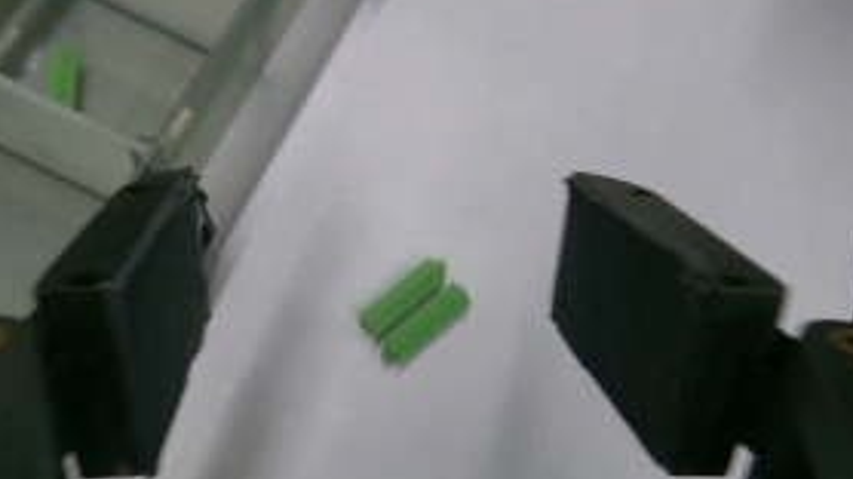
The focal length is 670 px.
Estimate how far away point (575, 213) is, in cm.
10.2
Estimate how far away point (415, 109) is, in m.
0.180
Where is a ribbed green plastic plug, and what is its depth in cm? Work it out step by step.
Pixel: (418, 287)
Edge pixels: (365, 329), (443, 264)
Span in the image = √((443 − 365)² + (329 − 264)²) = 102 px
Actual span ≈ 2.5 cm
Distance = focal length × actual span / span in the image = 670 × 2.5 / 102 = 16.4 cm
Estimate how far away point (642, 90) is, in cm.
19.3
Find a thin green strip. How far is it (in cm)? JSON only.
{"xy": [65, 59], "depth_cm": 16.5}
